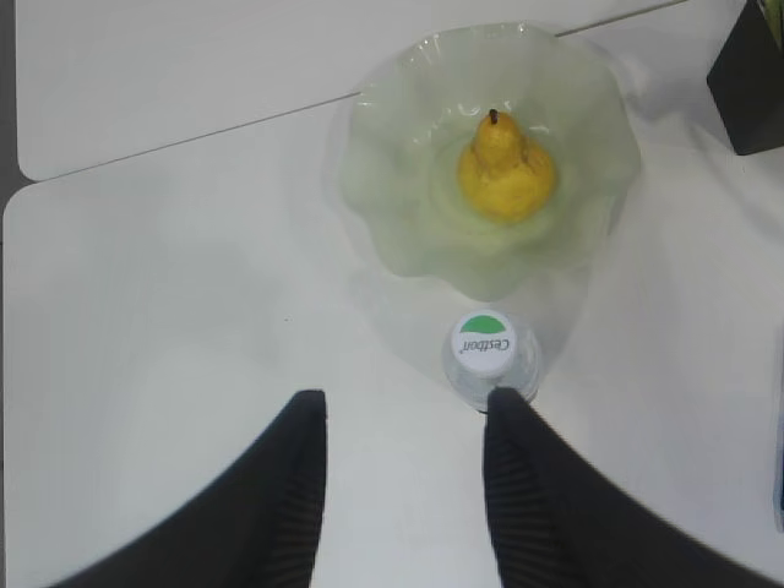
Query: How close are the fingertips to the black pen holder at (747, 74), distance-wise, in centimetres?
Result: 42.0 cm
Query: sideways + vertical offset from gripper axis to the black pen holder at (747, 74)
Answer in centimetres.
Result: 24.0 cm to the right / 5.1 cm up
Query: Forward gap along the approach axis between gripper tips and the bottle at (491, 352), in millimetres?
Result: 154 mm
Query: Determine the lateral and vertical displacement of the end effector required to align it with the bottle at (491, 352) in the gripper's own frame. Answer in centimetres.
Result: 4.4 cm to the right / 6.5 cm down
